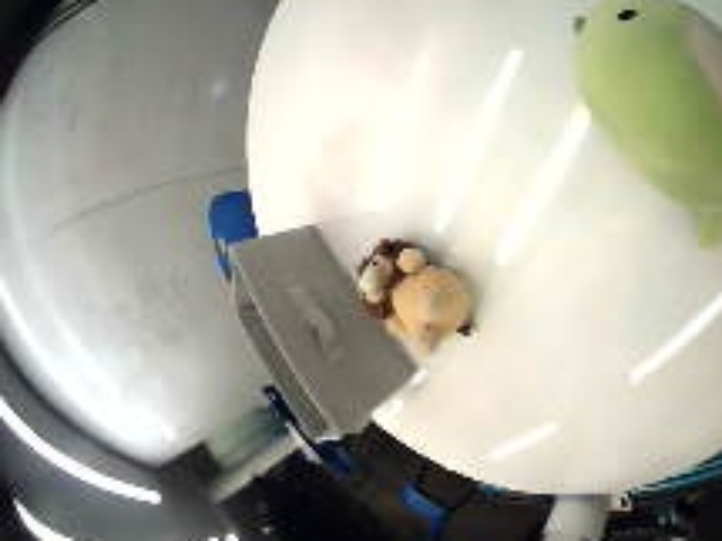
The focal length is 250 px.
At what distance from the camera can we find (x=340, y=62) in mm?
308

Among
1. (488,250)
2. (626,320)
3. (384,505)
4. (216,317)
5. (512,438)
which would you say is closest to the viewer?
(626,320)

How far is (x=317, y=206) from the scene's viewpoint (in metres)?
0.46

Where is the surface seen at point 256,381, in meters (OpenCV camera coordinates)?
(-1.675, 1.659, 3.708)

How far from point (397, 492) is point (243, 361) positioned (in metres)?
2.94

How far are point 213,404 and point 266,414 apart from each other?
1.61m

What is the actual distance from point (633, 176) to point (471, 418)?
36.3cm

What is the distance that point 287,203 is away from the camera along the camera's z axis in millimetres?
552

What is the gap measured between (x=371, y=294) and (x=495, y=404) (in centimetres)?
22.0

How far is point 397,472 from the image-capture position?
2639mm

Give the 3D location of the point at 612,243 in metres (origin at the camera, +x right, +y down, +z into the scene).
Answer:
(0.190, -0.025, 0.133)

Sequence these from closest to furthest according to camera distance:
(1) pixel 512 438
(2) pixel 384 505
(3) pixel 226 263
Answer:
(1) pixel 512 438 → (3) pixel 226 263 → (2) pixel 384 505

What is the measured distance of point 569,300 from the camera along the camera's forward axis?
17.3cm

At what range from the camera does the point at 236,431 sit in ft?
13.70

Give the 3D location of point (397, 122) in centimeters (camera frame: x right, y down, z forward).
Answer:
(3.5, -17.0, 26.7)

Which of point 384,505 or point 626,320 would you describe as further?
point 384,505

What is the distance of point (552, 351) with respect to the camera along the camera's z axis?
0.644ft

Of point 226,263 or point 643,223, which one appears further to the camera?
point 226,263

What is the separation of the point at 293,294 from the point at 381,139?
0.24 meters

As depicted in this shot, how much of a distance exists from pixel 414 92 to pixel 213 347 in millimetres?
3237

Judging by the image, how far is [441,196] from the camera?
0.830 ft

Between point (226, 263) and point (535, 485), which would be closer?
point (535, 485)

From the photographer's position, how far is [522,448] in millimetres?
255
